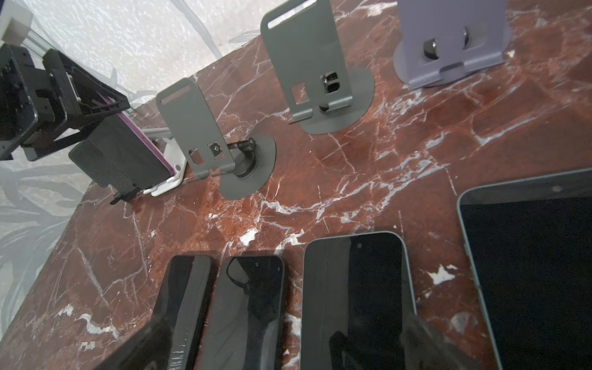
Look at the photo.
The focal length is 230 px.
Work out how far pixel x=460, y=63 is from the camera's viewpoint. Round it. Spell it out.
nineteen centimetres
Depth-wise, which is further back, pixel x=449, y=138 or pixel x=355, y=121?
pixel x=355, y=121
Can you tell how far pixel x=52, y=323 is from the camera? Round it. Spell it out.
thirty-four centimetres
in the picture how much farther away pixel x=176, y=84 is than pixel x=475, y=250
Round it. Spell it out.
seven centimetres
How far off is pixel x=413, y=165 from whoever took this picture? Round it. Spell it out.
eighteen centimetres
